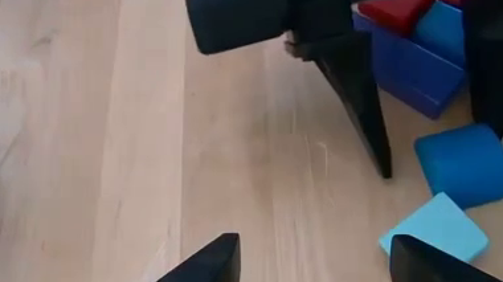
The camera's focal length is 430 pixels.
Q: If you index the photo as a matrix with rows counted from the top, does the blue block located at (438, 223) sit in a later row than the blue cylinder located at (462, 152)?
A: yes
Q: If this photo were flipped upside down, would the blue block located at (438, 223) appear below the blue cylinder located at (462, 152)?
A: no
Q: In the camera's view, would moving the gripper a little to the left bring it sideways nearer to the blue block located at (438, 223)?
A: no
